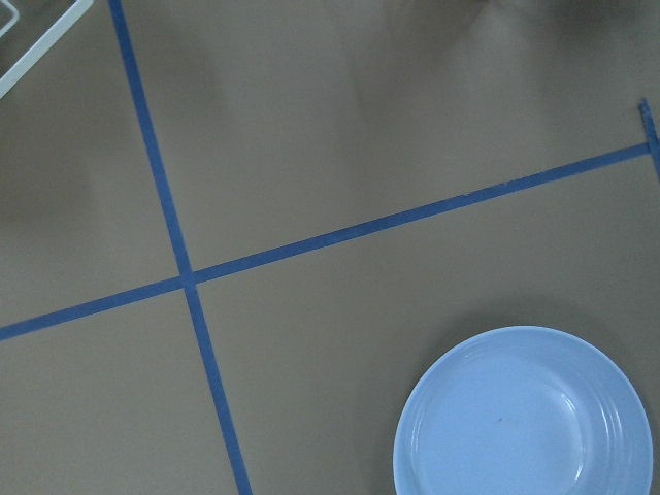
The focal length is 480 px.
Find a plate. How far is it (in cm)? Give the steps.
Location: (523, 411)
Edges: (403, 410), (644, 410)
Size in pixels = 644 - 403 = 241 px
True size ~ 18.5 cm
Depth = focal length * true size / size in pixels = 480 * 18.5 / 241 = 36.8 cm
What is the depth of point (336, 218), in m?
0.386
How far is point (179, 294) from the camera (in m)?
0.377
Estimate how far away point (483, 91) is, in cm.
39.8
